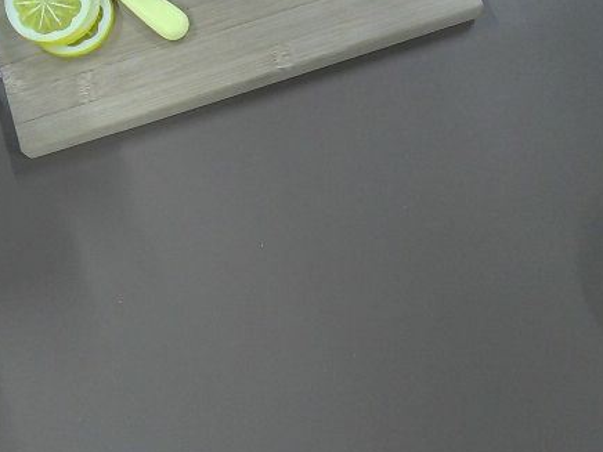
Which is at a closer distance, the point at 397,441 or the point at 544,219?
the point at 397,441

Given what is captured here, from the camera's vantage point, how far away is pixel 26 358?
408 millimetres

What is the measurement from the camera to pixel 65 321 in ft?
1.355

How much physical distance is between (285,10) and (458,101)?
13.4 centimetres

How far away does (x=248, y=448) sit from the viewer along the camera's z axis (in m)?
0.404

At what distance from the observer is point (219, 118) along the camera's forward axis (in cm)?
44.2

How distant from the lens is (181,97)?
1.401 feet

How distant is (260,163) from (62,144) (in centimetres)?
13.4

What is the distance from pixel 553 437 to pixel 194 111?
0.315 m

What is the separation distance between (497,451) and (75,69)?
14.55 inches

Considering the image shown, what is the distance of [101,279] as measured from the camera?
419 millimetres

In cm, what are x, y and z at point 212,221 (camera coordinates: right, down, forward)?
(-6.0, -0.3, 42.9)

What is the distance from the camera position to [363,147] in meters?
0.442

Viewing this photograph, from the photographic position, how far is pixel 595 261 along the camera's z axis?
0.435 m

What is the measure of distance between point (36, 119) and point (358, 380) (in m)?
0.274

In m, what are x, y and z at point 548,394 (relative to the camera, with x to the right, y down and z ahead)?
(0.155, 0.107, 0.419)

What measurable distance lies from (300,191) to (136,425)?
7.30 inches

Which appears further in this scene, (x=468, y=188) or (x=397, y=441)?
(x=468, y=188)

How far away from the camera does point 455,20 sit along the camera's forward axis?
0.450 metres

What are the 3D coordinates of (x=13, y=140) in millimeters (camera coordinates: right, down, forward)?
(-200, -59, 433)

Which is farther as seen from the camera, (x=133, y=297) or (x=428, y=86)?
(x=428, y=86)
